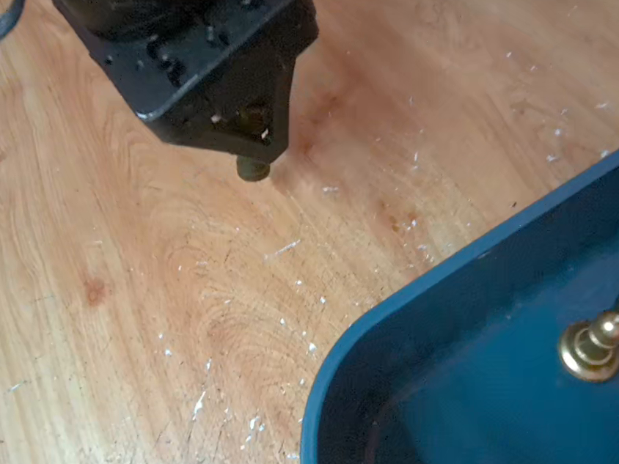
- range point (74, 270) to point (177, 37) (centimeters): 18.5
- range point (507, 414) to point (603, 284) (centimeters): 7.7
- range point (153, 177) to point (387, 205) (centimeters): 14.8
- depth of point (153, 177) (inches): 12.5
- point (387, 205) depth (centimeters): 27.5
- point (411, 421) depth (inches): 8.4
